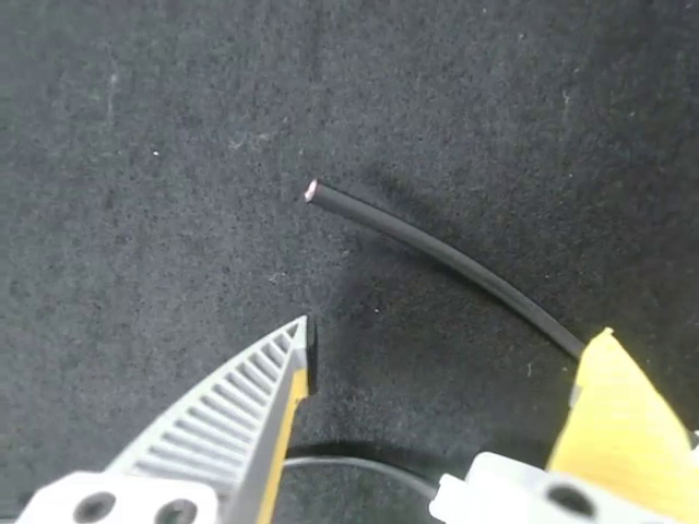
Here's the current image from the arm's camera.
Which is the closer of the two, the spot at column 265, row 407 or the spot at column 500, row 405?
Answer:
spot at column 265, row 407
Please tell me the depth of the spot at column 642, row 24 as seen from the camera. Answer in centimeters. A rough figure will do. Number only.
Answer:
13
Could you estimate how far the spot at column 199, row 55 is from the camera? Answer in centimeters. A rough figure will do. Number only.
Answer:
13
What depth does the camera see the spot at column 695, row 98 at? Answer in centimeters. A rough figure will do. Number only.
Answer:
13
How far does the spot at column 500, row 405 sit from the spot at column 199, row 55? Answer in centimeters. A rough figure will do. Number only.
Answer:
12
